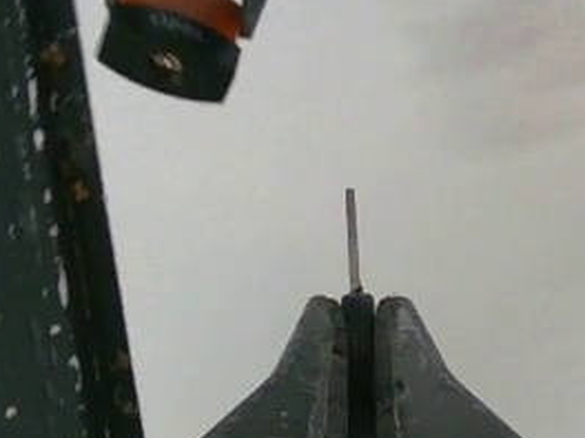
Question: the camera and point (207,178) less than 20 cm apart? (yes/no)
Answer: No

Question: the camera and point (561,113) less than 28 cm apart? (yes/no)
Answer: No

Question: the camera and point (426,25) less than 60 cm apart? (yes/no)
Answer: Yes

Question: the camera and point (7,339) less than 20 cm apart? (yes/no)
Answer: No

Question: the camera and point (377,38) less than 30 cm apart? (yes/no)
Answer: No

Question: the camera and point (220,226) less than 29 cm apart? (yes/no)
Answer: No

